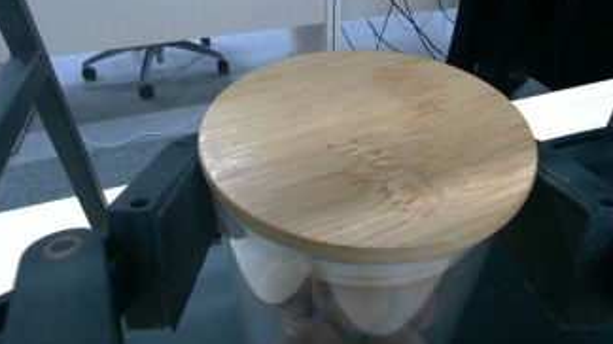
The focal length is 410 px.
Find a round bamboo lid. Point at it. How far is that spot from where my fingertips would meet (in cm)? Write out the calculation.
Where the fingertips would meet: at (354, 154), depth ≈ 11.4 cm
Round bamboo lid: at (367, 150), depth ≈ 7.3 cm
Forward = object depth − fingertip depth = 7.3 − 11.4 = -4.1 cm
Right of the fingertips ≈ -0.1 cm
Down from the fingertips ≈ -0.3 cm
Total distance = √(forward² + right² + down²) = √((-4.1)² + (-0.1)² + (-0.3)²) = 4.1 cm
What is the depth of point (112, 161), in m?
1.363
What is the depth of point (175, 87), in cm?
179.9
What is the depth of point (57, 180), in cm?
132.0
